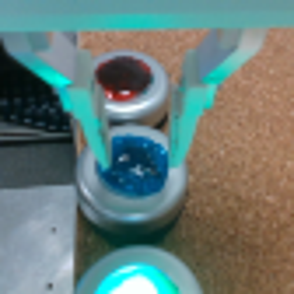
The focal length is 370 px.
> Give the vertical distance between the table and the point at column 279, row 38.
0 millimeters.
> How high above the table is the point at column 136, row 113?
35 millimeters.
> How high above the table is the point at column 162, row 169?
44 millimeters.
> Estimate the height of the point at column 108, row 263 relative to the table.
36 millimeters.
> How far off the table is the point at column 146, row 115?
31 millimeters.
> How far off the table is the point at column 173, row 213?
27 millimeters.
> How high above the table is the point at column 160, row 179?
43 millimeters.
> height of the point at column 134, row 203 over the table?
39 millimeters.
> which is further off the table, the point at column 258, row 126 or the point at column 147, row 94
The point at column 147, row 94.
